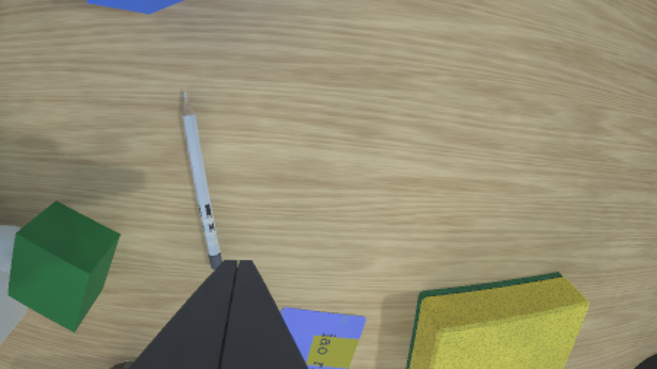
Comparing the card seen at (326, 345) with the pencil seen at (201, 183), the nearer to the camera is the pencil.
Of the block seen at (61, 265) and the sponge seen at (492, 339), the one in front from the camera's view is the block.
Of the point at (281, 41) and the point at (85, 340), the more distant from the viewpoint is the point at (85, 340).
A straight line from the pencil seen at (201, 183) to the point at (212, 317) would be 4.5 inches long.
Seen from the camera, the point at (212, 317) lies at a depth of 3.8 inches.
